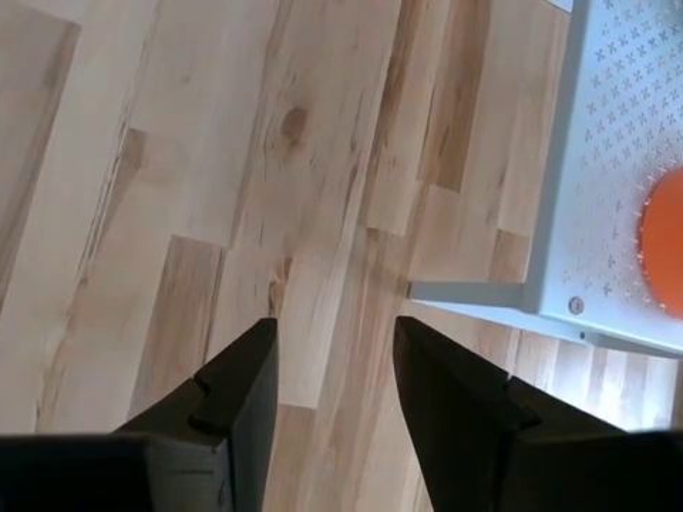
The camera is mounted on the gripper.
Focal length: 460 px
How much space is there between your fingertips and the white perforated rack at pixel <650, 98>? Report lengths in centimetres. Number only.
28.0

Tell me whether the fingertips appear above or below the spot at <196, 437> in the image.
above

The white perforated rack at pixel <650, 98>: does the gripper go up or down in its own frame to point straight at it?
up

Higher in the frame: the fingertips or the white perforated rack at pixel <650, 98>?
the white perforated rack at pixel <650, 98>

